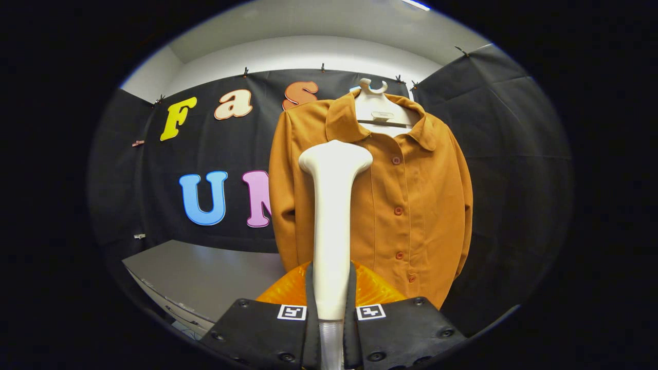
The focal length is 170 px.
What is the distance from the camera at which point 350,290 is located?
0.286ft

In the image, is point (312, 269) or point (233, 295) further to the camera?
point (233, 295)

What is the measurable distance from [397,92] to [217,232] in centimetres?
153.2

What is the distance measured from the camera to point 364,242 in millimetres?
272

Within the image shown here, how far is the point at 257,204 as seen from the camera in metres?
0.762

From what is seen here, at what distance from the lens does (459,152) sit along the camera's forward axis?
1.059ft

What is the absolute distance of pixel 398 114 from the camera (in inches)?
12.19

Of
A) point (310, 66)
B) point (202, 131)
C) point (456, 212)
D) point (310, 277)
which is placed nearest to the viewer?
point (310, 277)

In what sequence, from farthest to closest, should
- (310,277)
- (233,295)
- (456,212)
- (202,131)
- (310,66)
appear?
(310,66)
(202,131)
(456,212)
(233,295)
(310,277)

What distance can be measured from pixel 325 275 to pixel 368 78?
4.200 ft

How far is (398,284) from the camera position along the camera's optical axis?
26.2cm

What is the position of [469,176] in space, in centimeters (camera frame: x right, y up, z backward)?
(33.7, 4.3, -31.3)

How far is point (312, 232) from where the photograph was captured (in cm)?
26.1

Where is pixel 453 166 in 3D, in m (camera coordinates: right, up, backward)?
(0.269, 0.064, -0.303)

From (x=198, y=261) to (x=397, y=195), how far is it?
0.518 meters

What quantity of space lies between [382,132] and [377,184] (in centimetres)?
11.6

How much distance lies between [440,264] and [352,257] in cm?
20.6

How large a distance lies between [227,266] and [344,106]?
48.1cm

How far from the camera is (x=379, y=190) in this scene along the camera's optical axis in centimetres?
28.1

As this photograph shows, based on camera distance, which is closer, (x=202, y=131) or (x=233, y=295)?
(x=233, y=295)

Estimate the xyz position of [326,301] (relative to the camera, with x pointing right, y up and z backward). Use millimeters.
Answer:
(-4, -84, -90)

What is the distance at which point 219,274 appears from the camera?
0.274 m

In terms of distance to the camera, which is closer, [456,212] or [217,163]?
[456,212]
